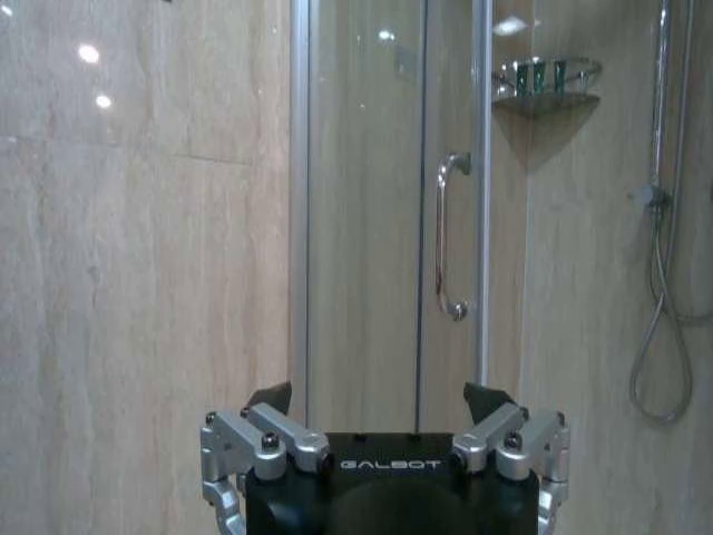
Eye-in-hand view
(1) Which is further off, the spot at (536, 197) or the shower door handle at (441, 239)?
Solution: Between the spot at (536, 197) and the shower door handle at (441, 239), the object deeper in the scene is the spot at (536, 197).
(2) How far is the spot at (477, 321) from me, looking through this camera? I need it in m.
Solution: Looking through the camera, the spot at (477, 321) is about 0.465 meters away.
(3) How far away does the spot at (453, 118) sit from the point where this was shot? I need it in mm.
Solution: The camera sees the spot at (453, 118) at a depth of 470 millimeters.
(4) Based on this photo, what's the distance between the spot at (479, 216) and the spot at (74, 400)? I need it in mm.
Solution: The distance separating the spot at (479, 216) and the spot at (74, 400) is roughly 698 millimeters.
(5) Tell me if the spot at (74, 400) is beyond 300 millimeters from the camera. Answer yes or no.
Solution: Yes.
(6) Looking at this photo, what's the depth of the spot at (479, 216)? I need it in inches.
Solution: The estimated depth of the spot at (479, 216) from the camera is 18.0 inches.
